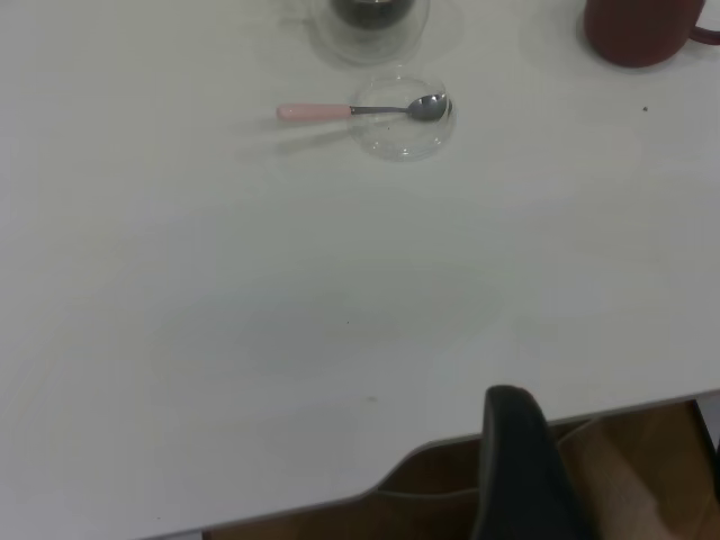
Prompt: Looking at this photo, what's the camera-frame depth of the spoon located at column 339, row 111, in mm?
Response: roughly 571mm

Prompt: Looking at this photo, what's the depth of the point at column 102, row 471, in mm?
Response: roughly 450mm

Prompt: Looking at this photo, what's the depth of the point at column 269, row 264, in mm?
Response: roughly 515mm

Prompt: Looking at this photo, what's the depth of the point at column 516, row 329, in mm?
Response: roughly 494mm

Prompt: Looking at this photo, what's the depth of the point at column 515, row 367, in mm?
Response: roughly 482mm

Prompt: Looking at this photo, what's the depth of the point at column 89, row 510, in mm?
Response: roughly 440mm

